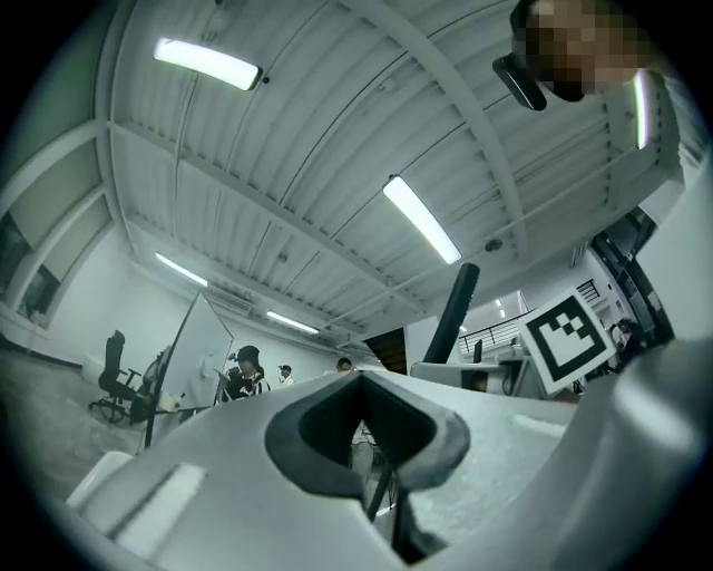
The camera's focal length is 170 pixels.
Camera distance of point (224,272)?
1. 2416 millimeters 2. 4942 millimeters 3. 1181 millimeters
1. 2416 millimeters
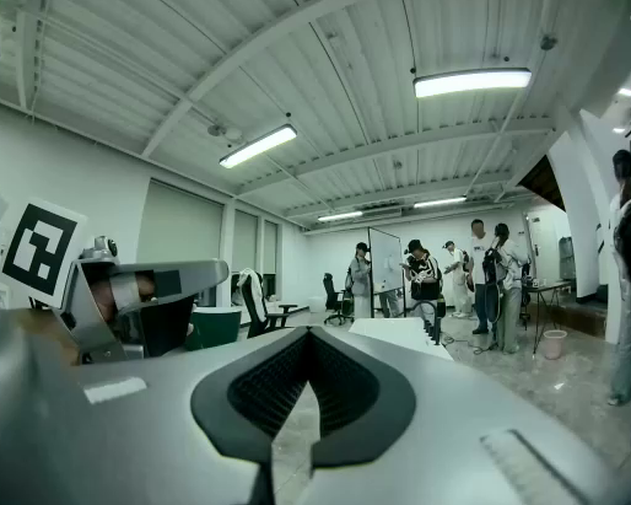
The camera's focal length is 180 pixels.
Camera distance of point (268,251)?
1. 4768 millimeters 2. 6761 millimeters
1. 4768 millimeters
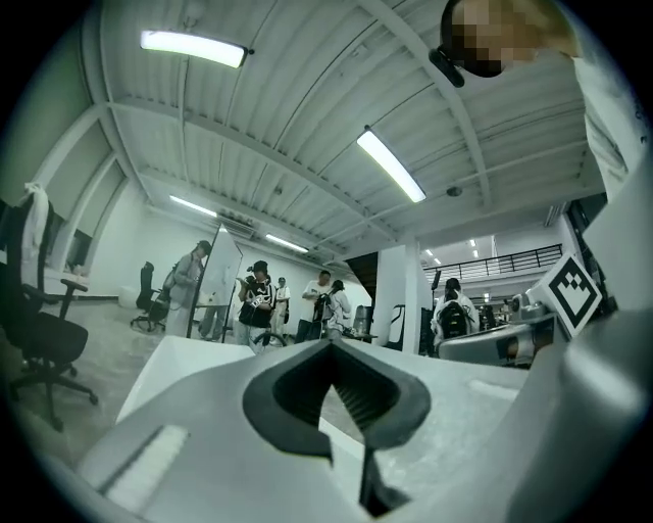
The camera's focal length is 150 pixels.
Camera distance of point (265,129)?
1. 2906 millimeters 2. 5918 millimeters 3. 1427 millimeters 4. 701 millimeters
3. 1427 millimeters
